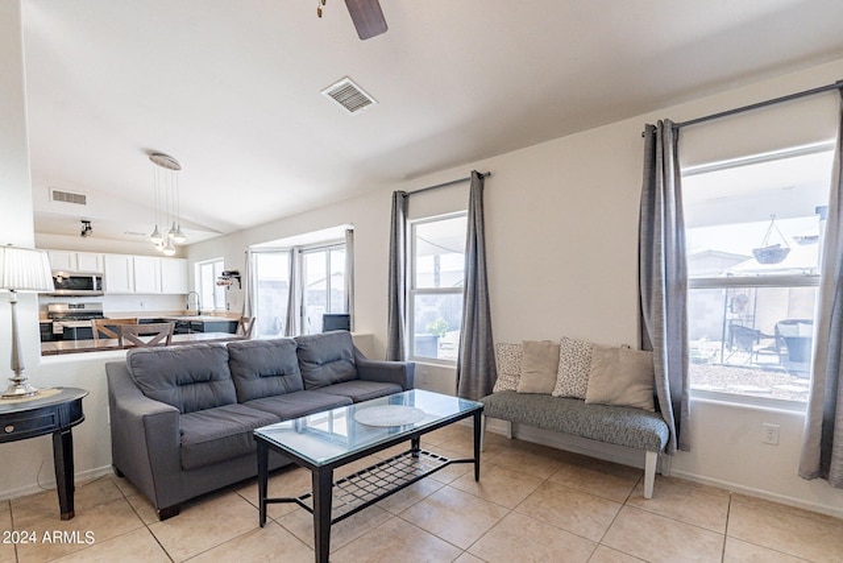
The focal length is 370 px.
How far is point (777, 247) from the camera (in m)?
2.447
